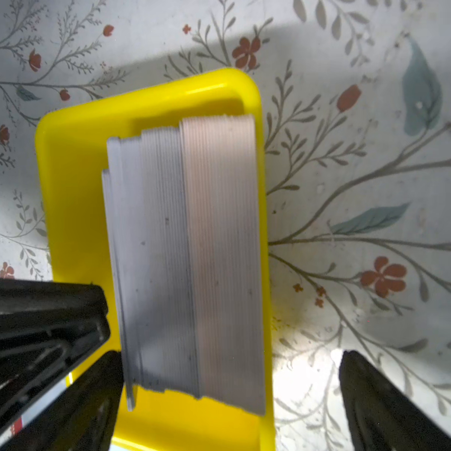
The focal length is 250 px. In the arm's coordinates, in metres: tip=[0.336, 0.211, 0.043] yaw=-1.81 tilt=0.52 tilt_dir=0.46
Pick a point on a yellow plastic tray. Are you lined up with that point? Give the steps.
Yellow plastic tray: at (67, 146)
Where the gripper would land: (231, 364)
Offset right in the picture: about -0.073 m
Offset up in the picture: about 0.078 m
Picture right, in the arm's axes = (cos(yaw), sin(yaw)) = (cos(-1.81), sin(-1.81)) = (-0.237, -0.972)
Picture up, in the arm's axes = (-sin(yaw), cos(yaw)) = (0.972, -0.237)
Move = offset right * picture right + offset up * picture up = -0.073 * (-0.237, -0.972) + 0.078 * (0.972, -0.237) = (0.093, 0.052) m
Target = tip + move = (0.336, 0.211) + (0.093, 0.052) = (0.429, 0.263) m
Distance to move = sqrt(0.093^2 + 0.052^2) = 0.107 m
Lined up (within 0.02 m)? 0.107 >= 0.02, so no
